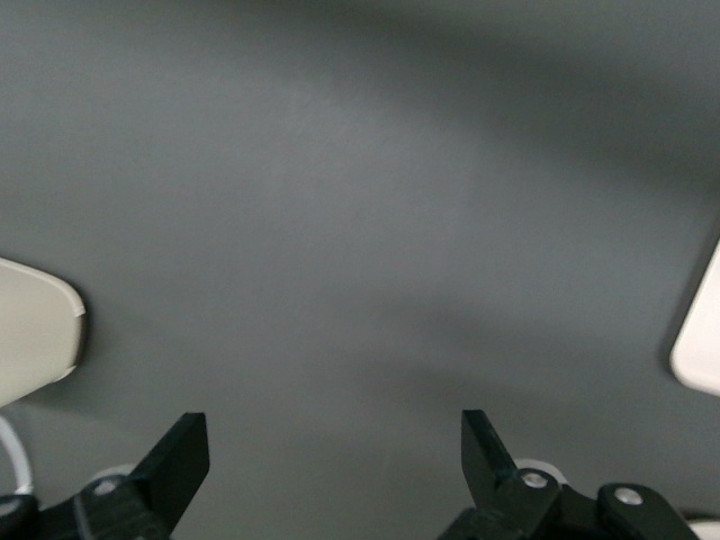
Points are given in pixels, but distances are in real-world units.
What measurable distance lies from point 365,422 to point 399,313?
14.4 centimetres

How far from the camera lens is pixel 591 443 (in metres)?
0.509

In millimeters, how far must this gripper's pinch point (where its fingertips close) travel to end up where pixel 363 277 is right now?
343

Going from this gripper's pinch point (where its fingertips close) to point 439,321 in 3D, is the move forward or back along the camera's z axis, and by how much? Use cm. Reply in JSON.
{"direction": "forward", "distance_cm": 33.8}

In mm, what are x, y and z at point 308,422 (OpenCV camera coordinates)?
(-68, 183, 539)

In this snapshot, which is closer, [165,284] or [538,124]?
[538,124]

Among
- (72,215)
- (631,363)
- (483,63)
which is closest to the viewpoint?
(483,63)

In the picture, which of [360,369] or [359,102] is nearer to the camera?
[359,102]

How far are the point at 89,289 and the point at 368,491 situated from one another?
1.414ft

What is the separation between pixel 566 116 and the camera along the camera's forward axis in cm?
45.3

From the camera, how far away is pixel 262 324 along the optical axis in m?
0.524

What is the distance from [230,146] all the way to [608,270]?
1.450ft

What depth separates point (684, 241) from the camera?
46.2 centimetres

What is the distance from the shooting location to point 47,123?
50.8cm

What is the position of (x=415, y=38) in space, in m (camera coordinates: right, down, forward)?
(0.055, -0.248, 0.455)

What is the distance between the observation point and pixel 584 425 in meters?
0.506

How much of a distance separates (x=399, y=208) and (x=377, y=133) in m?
0.085

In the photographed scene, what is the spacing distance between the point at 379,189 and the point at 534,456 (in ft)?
1.198

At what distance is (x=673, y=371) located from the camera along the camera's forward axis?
19.04 inches

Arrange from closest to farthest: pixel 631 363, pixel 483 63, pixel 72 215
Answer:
pixel 483 63 < pixel 631 363 < pixel 72 215

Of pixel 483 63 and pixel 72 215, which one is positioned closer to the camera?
pixel 483 63

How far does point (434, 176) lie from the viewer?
47.6cm

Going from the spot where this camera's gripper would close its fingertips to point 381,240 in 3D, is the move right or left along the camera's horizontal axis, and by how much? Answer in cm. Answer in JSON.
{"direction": "right", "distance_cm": 3.1}

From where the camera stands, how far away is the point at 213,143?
19.41 inches

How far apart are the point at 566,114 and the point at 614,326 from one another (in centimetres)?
23.8

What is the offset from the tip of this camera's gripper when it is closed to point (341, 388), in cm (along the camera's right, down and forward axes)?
(-1.6, 7.5, 36.3)

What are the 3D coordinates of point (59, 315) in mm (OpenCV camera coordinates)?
(-355, 48, 504)
